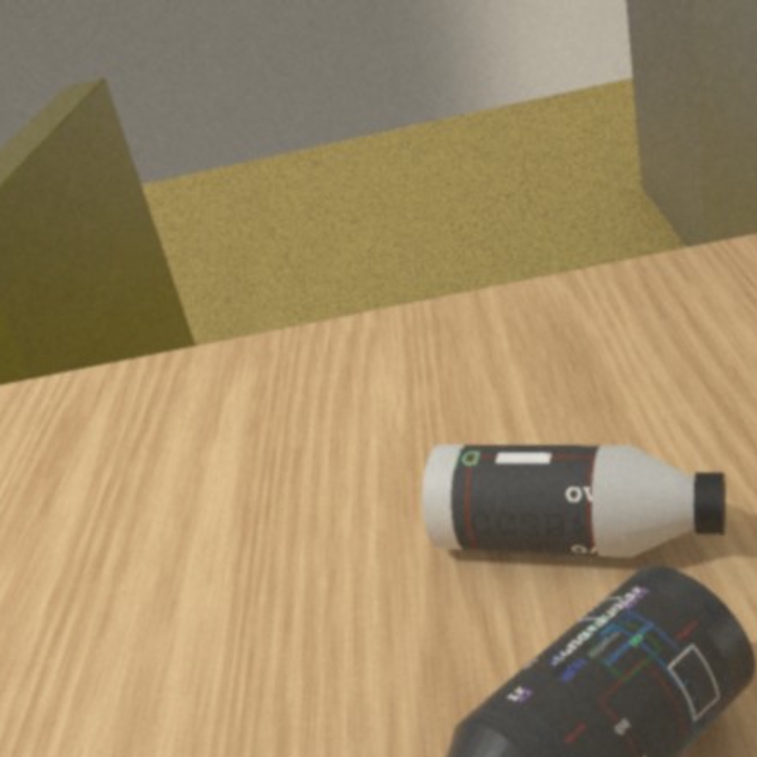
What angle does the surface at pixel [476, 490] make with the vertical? roughly 45 degrees
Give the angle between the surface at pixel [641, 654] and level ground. roughly 24 degrees
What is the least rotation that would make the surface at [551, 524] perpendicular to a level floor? roughly 11 degrees
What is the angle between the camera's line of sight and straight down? roughly 62 degrees
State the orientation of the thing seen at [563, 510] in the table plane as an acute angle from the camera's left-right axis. roughly 19 degrees
